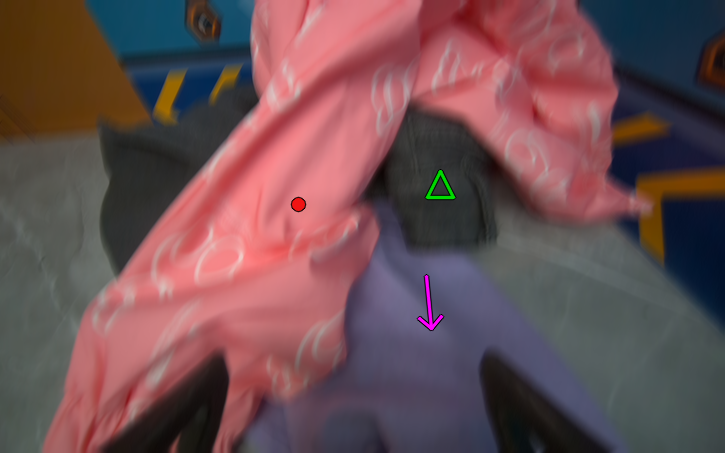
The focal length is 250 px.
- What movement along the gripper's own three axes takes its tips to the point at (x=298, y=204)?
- left by 0.026 m; up by 0.036 m; forward by 0.056 m
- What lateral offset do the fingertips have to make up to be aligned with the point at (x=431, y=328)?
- right by 0.043 m
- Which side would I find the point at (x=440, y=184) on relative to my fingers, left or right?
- right
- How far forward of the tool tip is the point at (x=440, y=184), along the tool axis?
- 0.089 m
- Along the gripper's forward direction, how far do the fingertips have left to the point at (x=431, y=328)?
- 0.035 m
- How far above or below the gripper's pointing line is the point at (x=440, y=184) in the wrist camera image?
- up by 0.034 m
